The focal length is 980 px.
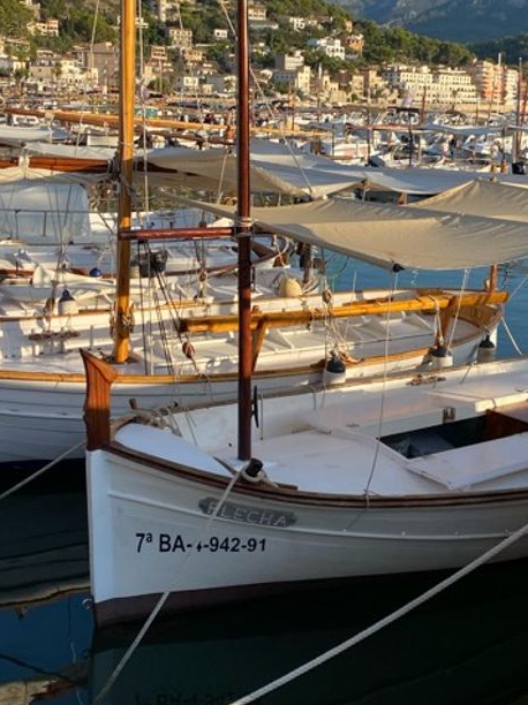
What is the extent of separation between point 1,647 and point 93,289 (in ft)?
26.2

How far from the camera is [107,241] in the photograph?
71.7 ft

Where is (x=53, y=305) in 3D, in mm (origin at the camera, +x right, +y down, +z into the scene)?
(-3258, -735, 15342)

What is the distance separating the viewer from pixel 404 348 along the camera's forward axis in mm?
15040

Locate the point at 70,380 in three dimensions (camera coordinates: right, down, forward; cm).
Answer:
(-247, 35, 1275)

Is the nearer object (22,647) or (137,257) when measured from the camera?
(22,647)

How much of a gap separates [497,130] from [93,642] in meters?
57.5

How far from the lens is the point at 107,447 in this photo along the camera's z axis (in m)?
8.87

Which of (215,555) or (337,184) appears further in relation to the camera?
(337,184)

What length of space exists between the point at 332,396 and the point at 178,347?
3.13 meters

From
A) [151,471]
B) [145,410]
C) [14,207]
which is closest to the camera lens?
[151,471]

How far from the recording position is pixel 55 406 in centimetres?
1284

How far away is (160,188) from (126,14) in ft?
13.6

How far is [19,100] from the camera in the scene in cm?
7272

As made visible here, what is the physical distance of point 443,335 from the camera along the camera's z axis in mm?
15198

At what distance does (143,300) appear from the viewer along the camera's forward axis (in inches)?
570

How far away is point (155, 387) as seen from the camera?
507 inches

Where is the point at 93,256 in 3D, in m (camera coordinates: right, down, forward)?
(-3.67, -2.09, 21.23)

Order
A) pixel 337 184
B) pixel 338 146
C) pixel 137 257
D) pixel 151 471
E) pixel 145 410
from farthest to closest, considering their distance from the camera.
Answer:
pixel 338 146, pixel 137 257, pixel 337 184, pixel 145 410, pixel 151 471

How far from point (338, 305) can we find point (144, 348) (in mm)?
3215

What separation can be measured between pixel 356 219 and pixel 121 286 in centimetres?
344

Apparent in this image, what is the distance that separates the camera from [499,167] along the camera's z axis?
4608 centimetres

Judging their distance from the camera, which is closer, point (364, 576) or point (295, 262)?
point (364, 576)
